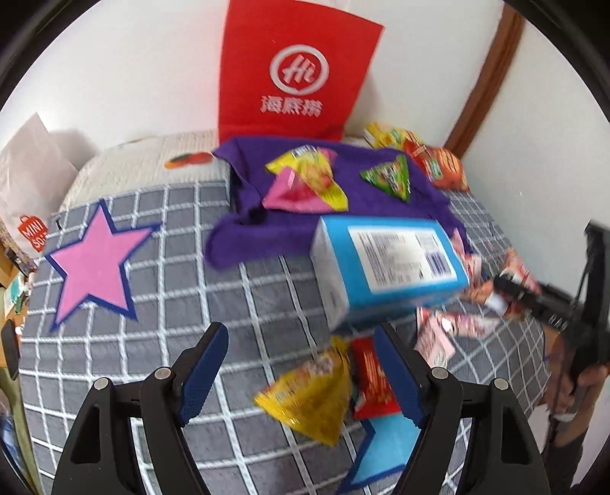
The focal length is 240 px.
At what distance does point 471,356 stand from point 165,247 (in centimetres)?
37.5

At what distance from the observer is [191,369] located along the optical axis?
7.1 cm

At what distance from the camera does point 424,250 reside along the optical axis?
21.0 centimetres

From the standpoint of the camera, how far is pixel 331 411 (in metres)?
0.136

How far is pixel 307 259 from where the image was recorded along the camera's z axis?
24.9 centimetres

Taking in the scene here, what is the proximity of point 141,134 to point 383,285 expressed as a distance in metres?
0.502

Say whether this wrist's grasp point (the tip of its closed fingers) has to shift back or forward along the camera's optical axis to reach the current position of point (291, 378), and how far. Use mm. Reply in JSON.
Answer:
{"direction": "forward", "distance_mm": 26}

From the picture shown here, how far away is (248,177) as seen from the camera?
0.976 ft

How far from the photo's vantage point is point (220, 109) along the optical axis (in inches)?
11.07

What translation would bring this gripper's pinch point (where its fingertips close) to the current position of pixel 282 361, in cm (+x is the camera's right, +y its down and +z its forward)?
(-1.5, 4.6, 5.2)

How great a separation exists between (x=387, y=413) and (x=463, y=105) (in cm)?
81.2

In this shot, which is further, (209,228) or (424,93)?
(424,93)

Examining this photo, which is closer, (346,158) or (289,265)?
(289,265)

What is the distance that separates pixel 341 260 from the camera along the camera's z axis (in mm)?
183

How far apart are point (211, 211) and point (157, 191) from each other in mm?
91

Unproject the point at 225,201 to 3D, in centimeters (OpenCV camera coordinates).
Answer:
(-9.5, -7.9, 27.5)

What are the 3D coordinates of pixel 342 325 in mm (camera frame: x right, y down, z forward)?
(36, 53, 195)

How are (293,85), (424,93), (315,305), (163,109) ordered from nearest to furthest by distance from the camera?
(315,305) < (293,85) < (163,109) < (424,93)

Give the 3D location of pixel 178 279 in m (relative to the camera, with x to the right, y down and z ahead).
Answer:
(-0.119, 0.015, 0.205)

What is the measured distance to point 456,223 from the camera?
0.975ft

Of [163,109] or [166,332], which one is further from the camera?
[163,109]

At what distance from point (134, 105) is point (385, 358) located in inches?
20.62

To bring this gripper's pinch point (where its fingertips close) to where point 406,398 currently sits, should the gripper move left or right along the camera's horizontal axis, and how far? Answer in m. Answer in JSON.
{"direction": "right", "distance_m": 0.038}

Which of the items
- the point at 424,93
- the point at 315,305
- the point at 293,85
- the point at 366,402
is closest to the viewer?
the point at 366,402

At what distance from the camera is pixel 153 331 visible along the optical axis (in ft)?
0.559

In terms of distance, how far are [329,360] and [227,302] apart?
110 millimetres

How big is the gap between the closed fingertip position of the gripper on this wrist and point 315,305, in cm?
9.0
